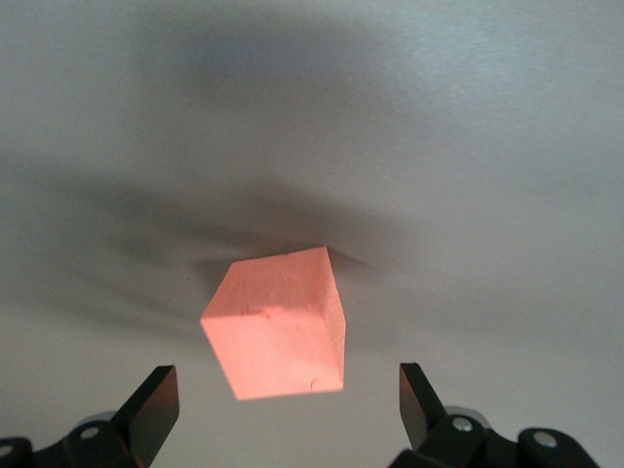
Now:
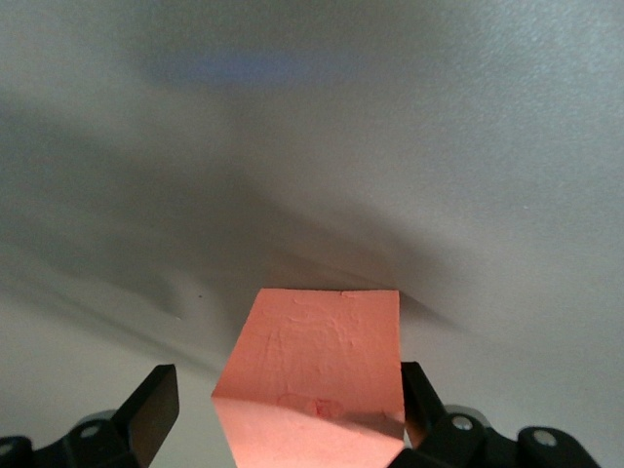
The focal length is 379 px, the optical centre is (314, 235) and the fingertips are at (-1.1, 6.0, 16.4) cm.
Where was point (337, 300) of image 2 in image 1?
[284, 259]
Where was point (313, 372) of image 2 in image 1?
[265, 296]
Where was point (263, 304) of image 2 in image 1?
[234, 270]
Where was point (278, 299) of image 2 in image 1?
[244, 265]
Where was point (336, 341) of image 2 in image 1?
[281, 279]
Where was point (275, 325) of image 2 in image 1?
[242, 278]
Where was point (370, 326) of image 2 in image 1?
[303, 267]
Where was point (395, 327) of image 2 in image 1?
[320, 265]
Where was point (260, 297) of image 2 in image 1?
[232, 267]
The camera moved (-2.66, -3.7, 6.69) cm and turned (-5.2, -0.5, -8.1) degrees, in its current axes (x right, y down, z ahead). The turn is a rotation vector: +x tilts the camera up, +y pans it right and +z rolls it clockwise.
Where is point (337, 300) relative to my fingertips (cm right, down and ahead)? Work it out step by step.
Match in image 1: (284, 259)
Lens distortion: small
Without the rotation = (284, 259) rotated by (5.2, 0.5, 8.1) degrees = (287, 220)
Disparity in y = 220 - 300 = -80 px
Pixels from centre = 220 - 235 = -15 px
Depth = (focal length * move down - pixels from centre * move ahead) / disparity = (379 * (-3.7) - (-15) * 6.69) / (-80) = (-1402.3 - (-100.35)) / (-80) = -1301.95 / (-80) = 16.3 cm
Right of the camera = (x - centre x) * depth / focal length = (337 - 314) * 16.3 / 379 = 1.0 cm
Down from the camera = (y - centre y) * depth / focal length = (300 - 235) * 16.3 / 379 = 2.8 cm
Offset = (right, down, depth) - fingertips = (1.0, 2.8, 16.3) - (-1.1, 6.0, 16.4) = (2.1, -3.2, -0.1) cm
Would the fingertips close on that exact spot? no
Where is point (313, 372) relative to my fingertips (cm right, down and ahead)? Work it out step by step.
Match in image 1: (265, 296)
Lens distortion: small
Without the rotation = (265, 296) rotated by (5.2, 0.5, 8.1) degrees = (263, 254)
Disparity in y = 254 - 372 = -118 px
Pixels from centre = 254 - 235 = 19 px
Depth = (focal length * move down - pixels from centre * move ahead) / disparity = (379 * (-3.7) - 19 * 6.69) / (-118) = (-1402.3 - 127.11) / (-118) = -1529.41 / (-118) = 13.0 cm
Right of the camera = (x - centre x) * depth / focal length = (313 - 314) * 13.0 / 379 = 0.0 cm
Down from the camera = (y - centre y) * depth / focal length = (372 - 235) * 13.0 / 379 = 4.7 cm
Offset = (right, down, depth) - fingertips = (0.0, 4.7, 13.0) - (-1.1, 6.0, 16.4) = (1.1, -1.3, -3.4) cm
Would the fingertips close on that exact spot? maybe
